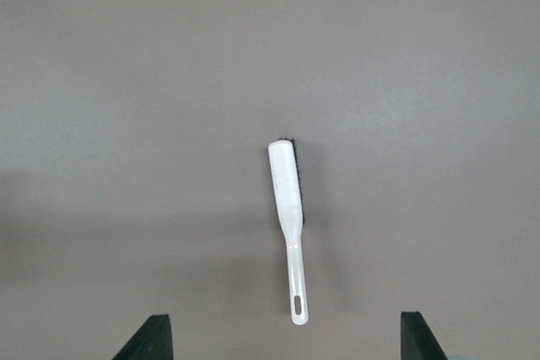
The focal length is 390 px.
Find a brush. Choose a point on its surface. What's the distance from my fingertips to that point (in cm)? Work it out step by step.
Where the fingertips would meet: at (286, 319), depth ≈ 16.4 cm
Brush: at (288, 201), depth ≈ 60.2 cm
Ahead = object depth − fingertip depth = 60.2 − 16.4 = 43.8 cm
Right of the fingertips ≈ -2.6 cm
Down from the fingertips ≈ -2.3 cm
Total distance = √(ahead² + right² + down²) = √(43.8² + (-2.6)² + (-2.3)²) = 43.9 cm
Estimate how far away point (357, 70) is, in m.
0.62
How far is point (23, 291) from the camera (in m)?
0.68
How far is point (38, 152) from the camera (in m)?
0.66
